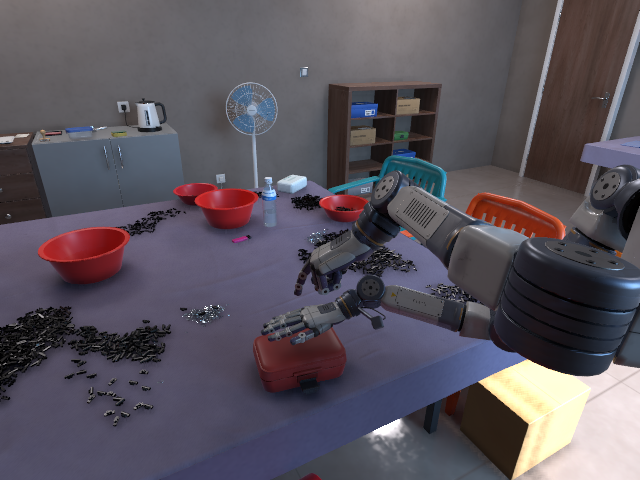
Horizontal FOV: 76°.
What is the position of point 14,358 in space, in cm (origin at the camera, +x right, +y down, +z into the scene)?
(-75.2, 29.2, 101.1)

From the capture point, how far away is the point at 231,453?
821 millimetres

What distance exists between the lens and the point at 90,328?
3.718ft

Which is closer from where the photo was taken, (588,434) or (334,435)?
(334,435)

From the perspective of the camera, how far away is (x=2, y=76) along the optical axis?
292.9 cm

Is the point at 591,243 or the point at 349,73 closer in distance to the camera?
the point at 591,243

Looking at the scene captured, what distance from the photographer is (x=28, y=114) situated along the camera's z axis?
3.081 metres

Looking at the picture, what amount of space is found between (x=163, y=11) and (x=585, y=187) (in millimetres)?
4548

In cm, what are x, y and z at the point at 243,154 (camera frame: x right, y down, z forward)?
(-74.3, -83.1, 399.0)

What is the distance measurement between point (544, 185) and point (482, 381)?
13.374 feet

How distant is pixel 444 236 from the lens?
1.517ft

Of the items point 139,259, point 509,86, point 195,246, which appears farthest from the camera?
point 509,86

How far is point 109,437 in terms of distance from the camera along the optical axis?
0.833 m

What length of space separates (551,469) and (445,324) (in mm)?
1125

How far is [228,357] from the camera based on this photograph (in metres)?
1.051

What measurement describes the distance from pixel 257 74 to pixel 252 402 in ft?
11.280

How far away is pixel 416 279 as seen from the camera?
4.650 feet

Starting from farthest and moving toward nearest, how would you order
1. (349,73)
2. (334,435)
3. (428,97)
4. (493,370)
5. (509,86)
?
1. (509,86)
2. (428,97)
3. (349,73)
4. (493,370)
5. (334,435)

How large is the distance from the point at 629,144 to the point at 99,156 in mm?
4262

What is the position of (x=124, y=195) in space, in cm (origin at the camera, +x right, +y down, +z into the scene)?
(-149.8, -34.1, 314.6)

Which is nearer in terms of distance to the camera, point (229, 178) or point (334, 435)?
point (334, 435)

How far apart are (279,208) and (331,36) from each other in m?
2.663

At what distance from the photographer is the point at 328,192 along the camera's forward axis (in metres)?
2.255
